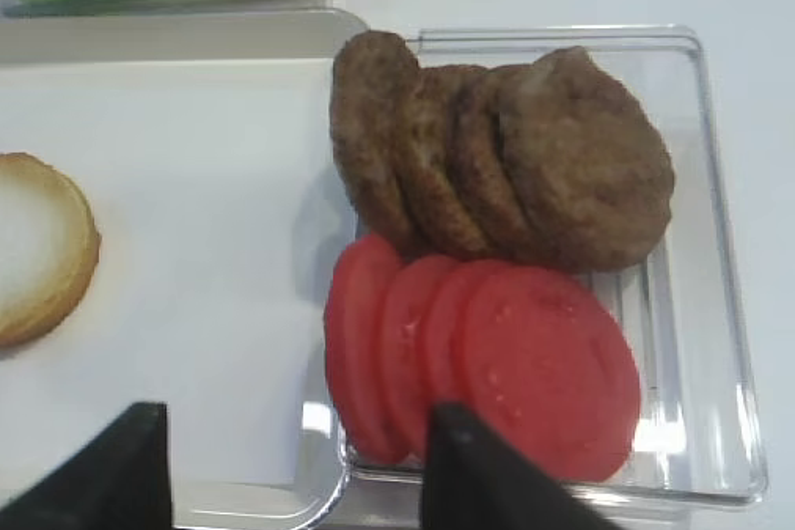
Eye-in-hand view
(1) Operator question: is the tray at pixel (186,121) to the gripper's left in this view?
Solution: yes
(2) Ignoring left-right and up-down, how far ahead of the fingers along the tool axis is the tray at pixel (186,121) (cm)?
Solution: 28.8 cm
